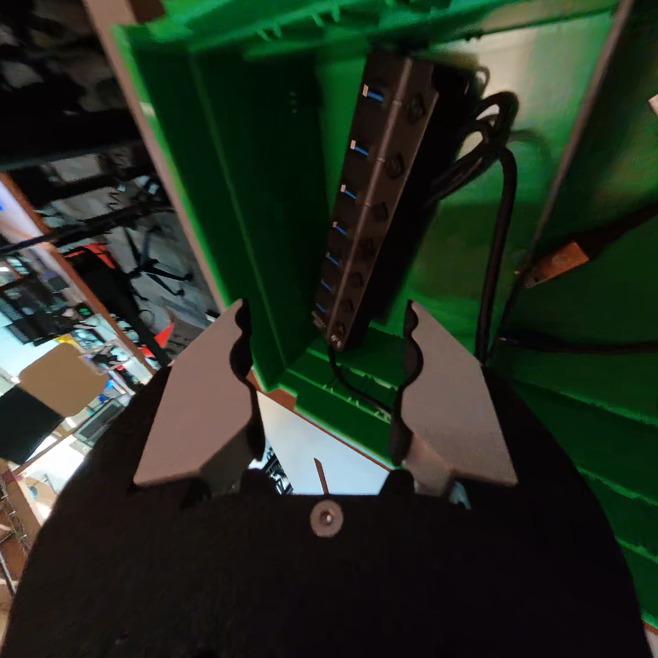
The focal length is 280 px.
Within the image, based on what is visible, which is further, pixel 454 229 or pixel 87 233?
pixel 87 233

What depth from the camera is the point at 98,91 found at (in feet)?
4.550

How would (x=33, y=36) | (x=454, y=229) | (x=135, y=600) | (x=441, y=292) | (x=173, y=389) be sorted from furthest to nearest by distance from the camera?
1. (x=33, y=36)
2. (x=441, y=292)
3. (x=454, y=229)
4. (x=173, y=389)
5. (x=135, y=600)

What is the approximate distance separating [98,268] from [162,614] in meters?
1.583

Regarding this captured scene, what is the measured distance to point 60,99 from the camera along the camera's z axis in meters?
1.301

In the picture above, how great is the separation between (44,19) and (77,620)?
2149 millimetres

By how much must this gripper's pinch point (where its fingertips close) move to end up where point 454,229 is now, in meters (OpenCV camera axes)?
(0.075, -0.046, 0.013)

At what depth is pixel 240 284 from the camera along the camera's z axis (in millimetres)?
175

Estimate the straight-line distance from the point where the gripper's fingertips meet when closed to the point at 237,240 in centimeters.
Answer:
6.6

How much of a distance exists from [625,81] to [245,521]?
0.601 feet

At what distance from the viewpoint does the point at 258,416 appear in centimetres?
7.4

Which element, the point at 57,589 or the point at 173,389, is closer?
the point at 57,589

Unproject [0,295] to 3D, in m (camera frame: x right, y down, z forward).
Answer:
(-2.239, -0.230, 1.880)

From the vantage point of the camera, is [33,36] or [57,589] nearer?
[57,589]

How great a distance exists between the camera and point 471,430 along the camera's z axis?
2.76 inches

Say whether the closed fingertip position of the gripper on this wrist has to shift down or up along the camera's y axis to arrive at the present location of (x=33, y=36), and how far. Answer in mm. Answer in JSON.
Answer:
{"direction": "up", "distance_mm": 1274}

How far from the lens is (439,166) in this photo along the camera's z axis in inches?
5.44

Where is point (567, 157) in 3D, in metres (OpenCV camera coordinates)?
(0.076, -0.055, 0.088)

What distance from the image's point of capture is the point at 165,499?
56 mm

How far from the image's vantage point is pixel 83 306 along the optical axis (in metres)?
1.255

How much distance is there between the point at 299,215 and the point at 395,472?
0.173 meters

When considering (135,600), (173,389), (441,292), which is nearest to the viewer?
(135,600)

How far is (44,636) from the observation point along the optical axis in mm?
41

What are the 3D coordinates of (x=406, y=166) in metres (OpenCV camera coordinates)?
(0.036, -0.076, 0.129)

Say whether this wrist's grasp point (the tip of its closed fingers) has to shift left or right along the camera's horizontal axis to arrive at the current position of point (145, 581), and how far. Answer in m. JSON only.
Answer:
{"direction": "left", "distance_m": 0.028}

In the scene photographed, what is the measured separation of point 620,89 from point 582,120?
0.052 metres

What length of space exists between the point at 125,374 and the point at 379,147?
4.507 meters
